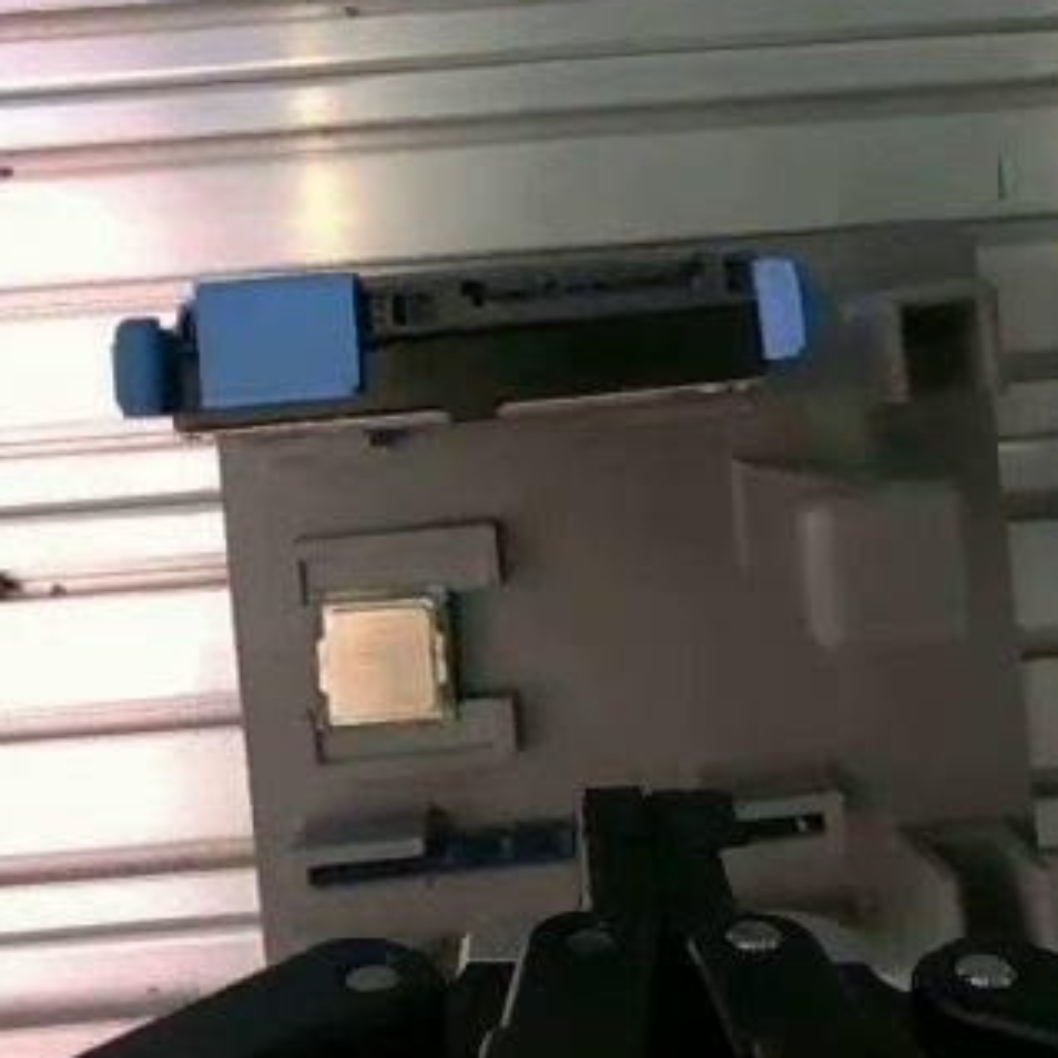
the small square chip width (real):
3.5 centimeters
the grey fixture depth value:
36.8 centimeters
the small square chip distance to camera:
35.3 centimeters
